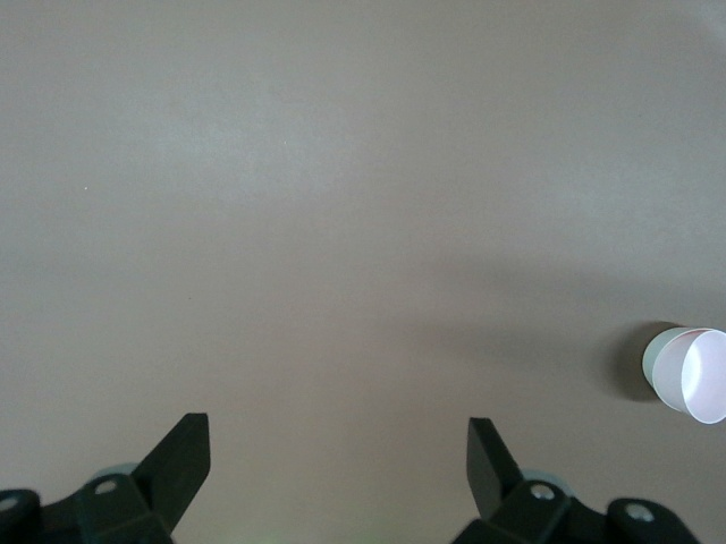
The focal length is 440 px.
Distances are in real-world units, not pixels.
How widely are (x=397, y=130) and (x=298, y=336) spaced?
0.314 meters

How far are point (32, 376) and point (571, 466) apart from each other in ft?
2.671

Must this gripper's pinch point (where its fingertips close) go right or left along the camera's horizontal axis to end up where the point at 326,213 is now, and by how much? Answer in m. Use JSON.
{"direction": "left", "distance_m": 0.045}

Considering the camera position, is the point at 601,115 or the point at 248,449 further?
the point at 248,449

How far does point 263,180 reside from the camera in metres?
0.597

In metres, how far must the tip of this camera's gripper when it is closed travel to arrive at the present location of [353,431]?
0.513

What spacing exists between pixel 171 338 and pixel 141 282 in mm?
91

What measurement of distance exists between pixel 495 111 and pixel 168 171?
1.465ft

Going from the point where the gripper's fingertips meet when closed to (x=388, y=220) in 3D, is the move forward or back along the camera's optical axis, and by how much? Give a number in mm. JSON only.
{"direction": "forward", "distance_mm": 436}

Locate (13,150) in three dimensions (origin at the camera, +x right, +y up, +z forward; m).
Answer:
(-0.486, 0.174, 0.599)

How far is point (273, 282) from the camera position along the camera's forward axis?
2.030 ft

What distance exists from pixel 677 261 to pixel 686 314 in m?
0.078

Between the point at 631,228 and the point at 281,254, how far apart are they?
18.85 inches

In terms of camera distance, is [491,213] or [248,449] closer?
[491,213]

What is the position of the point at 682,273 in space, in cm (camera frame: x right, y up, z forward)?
(43.5, 0.4, 60.0)

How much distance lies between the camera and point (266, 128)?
1.923ft

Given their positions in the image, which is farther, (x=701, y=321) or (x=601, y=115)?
(x=701, y=321)

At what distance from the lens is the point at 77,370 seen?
2.128 feet

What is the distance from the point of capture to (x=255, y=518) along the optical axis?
0.677 m

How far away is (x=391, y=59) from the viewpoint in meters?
0.568

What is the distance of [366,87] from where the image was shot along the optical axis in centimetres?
57.4

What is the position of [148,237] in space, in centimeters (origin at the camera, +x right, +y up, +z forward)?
(-30.7, 5.5, 61.4)

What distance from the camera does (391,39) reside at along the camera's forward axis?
56.4cm

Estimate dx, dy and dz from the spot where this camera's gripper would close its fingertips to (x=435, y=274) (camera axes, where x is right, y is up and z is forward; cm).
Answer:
(10.5, 6.5, 44.6)

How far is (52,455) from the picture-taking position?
0.671 meters
